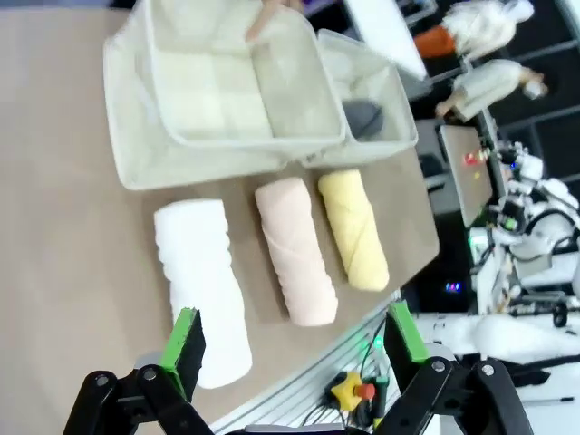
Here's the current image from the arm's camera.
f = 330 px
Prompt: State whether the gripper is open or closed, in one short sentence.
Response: The gripper is open.

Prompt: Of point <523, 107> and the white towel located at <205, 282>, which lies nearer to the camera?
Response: white towel located at <205, 282>

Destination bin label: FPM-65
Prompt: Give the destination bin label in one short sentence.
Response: The destination bin label is FPM-65.

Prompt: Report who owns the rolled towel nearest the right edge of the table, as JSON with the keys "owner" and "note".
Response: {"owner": null, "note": "The photo can't show who owns the towel."}

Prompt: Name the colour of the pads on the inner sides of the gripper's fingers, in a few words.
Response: Bright green.

